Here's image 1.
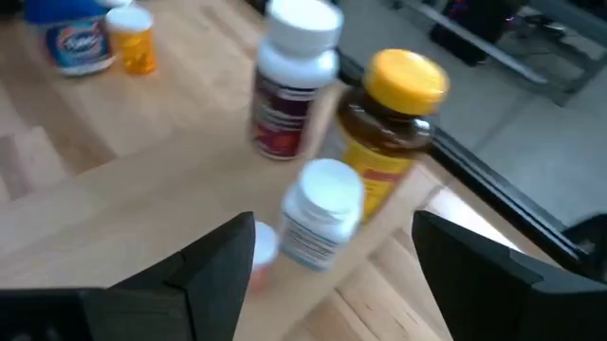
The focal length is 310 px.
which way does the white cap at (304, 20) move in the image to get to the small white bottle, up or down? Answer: Down.
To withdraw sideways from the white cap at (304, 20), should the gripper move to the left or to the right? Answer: Right.
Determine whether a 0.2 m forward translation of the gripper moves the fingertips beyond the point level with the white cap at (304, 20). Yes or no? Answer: Yes.
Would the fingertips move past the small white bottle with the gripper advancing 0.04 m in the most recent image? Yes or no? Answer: No.
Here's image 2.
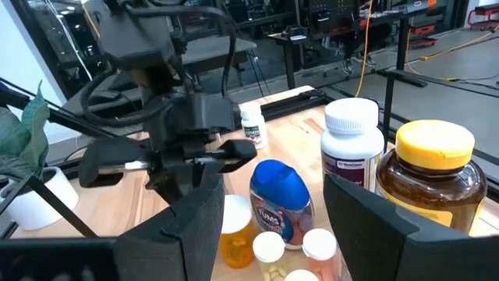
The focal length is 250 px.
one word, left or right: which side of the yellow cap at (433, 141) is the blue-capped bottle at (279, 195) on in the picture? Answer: Left.
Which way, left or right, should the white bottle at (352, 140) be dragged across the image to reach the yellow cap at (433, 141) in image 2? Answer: Right.
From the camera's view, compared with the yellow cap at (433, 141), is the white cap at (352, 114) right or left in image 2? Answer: Left.
